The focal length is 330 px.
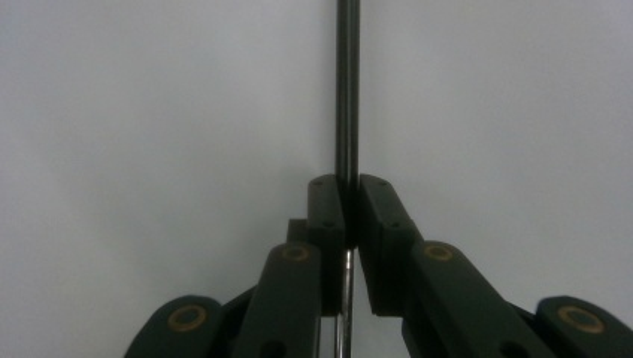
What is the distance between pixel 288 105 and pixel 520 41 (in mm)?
92

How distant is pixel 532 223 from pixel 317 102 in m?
0.10

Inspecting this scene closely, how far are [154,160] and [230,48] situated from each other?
0.05 meters

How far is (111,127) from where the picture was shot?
0.12 meters

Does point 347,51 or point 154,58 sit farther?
point 154,58

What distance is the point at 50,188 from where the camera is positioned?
0.408ft

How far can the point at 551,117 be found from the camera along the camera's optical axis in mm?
125

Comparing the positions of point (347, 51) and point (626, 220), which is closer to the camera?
point (347, 51)

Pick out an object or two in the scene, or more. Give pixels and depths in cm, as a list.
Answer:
- rod (347, 90): 10.0 cm

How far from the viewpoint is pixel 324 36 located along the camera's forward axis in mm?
122

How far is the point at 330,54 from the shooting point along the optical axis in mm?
122

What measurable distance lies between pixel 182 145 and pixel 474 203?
0.378ft

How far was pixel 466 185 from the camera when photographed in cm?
12.6

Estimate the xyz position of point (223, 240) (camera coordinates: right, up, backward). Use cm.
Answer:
(-3.6, -2.4, -12.6)

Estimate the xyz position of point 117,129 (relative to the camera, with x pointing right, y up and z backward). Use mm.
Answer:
(-76, 20, -123)

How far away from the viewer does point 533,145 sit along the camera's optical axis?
4.93 inches

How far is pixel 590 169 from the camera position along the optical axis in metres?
0.13

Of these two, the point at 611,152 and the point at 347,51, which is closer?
the point at 347,51
